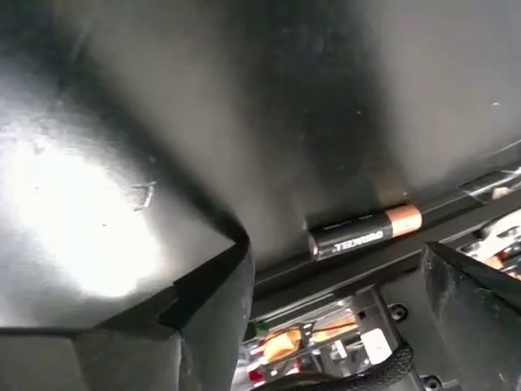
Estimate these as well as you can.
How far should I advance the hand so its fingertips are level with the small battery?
It's 14 millimetres.
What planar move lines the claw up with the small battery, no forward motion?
14 millimetres to the right and 3 millimetres up in the end effector's frame.
